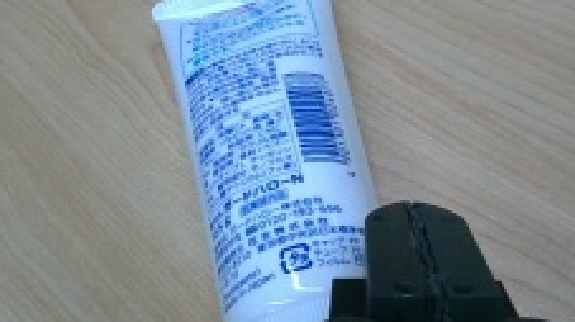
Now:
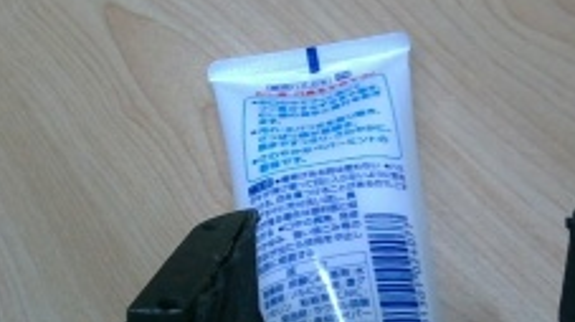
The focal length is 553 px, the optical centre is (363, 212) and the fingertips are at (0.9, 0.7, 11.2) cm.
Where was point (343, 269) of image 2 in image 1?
[264, 115]
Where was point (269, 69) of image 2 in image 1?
[205, 3]
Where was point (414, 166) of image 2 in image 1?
[332, 45]
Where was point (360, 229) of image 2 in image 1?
[279, 85]
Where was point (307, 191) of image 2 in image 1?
[233, 69]
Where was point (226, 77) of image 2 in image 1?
[168, 14]
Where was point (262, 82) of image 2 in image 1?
[200, 13]
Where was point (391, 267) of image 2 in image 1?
[307, 109]
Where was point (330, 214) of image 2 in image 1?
[252, 80]
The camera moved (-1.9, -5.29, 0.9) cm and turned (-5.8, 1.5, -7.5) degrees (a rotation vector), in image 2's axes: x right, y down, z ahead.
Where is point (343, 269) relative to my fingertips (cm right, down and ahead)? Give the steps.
In image 1: (264, 115)
Lens distortion: small
With the camera's turn undone = (264, 115) rotated by (5.8, -1.5, 7.5) degrees = (264, 42)
Shift in y = 42 - 269 = -227 px
Pixels from centre = 42 - 212 = -170 px
Depth = (focal length · move down - pixels from centre · move ahead) / shift = (553 · (-5.29) - (-170) · 0.9) / (-227) = (-2925.37 - (-153)) / (-227) = -2772.37 / (-227) = 12.2 cm
Right of the camera = (x - centre x) · depth / focal length = (343 - 363) · 12.2 / 553 = -0.4 cm
Down from the camera = (y - centre y) · depth / focal length = (269 - 212) · 12.2 / 553 = 1.3 cm
Offset = (right, down, depth) - fingertips = (-0.4, 1.3, 12.2) - (0.9, 0.7, 11.2) = (-1.3, 0.6, 1.0) cm
Between the fingers? maybe
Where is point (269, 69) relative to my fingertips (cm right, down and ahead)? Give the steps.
In image 1: (205, 3)
Lens distortion: small
With the camera's turn undone = (205, 3) rotated by (5.8, -1.5, 7.5) degrees = (215, -87)
Shift in y = -87 - 69 = -156 px
Pixels from centre = -87 - 212 = -299 px
Depth = (focal length · move down - pixels from centre · move ahead) / shift = (553 · (-5.29) - (-299) · 0.9) / (-156) = (-2925.37 - (-269.1)) / (-156) = -2656.27 / (-156) = 17.0 cm
Right of the camera = (x - centre x) · depth / focal length = (269 - 363) · 17.0 / 553 = -2.9 cm
Down from the camera = (y - centre y) · depth / focal length = (69 - 212) · 17.0 / 553 = -4.4 cm
Offset = (right, down, depth) - fingertips = (-2.9, -4.4, 17.0) - (0.9, 0.7, 11.2) = (-3.8, -5.1, 5.8) cm
Between the fingers? no
